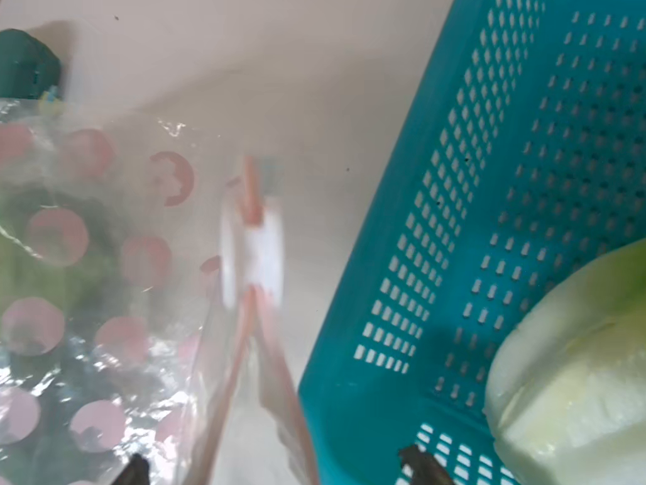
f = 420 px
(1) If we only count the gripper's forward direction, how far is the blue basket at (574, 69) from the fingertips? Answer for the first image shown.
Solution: 228 mm.
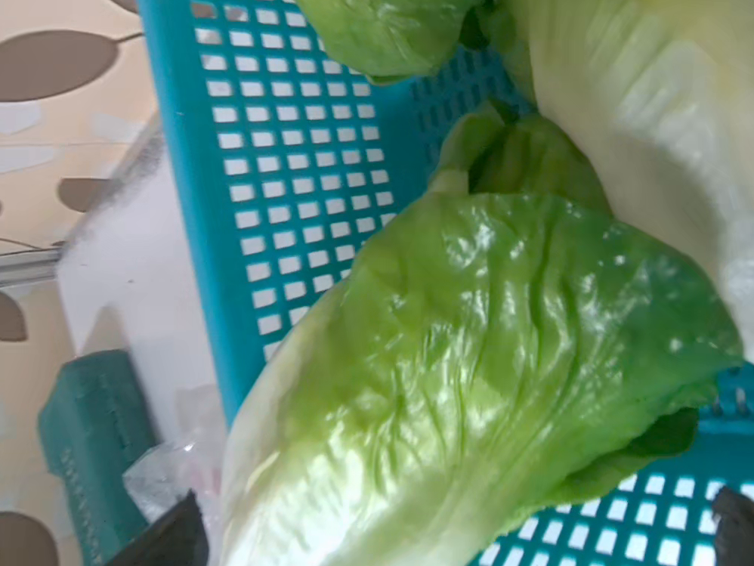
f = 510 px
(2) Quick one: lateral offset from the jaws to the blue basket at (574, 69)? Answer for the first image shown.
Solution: Right 191 mm.
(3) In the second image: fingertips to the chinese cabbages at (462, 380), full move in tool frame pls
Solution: Right 1 mm, up 14 mm, forward 23 mm.
